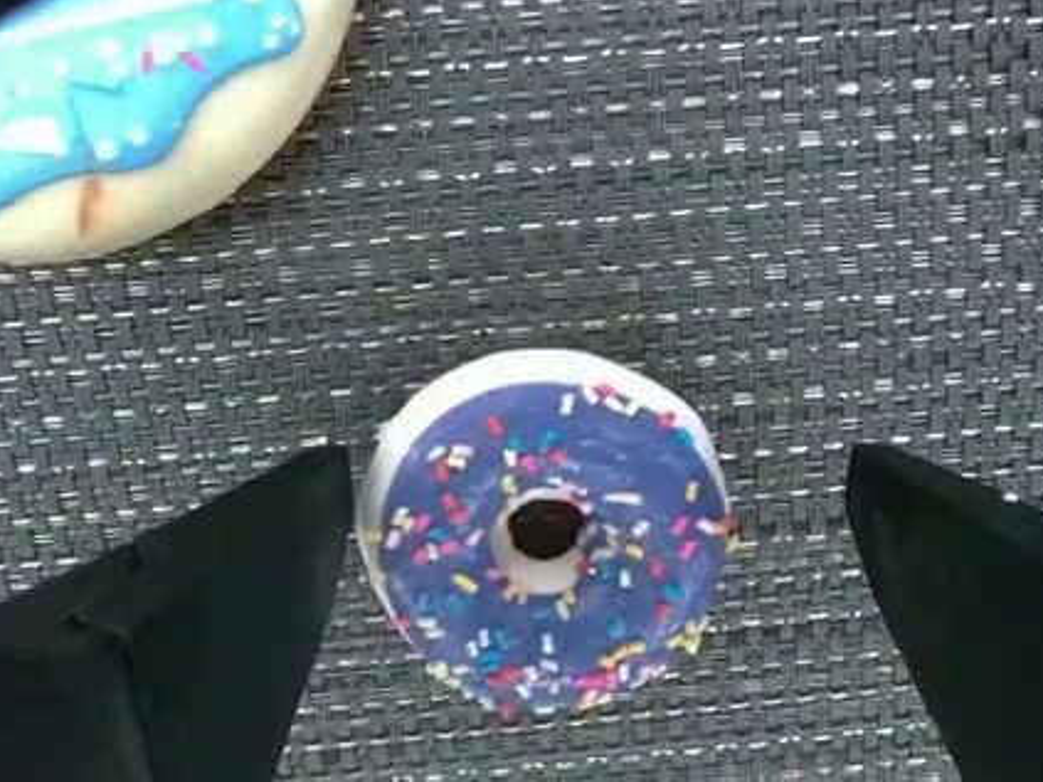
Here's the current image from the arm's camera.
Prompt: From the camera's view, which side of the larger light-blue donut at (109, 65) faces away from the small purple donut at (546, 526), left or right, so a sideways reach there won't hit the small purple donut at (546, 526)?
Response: Left

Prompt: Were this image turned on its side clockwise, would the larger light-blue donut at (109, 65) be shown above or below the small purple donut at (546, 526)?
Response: Above

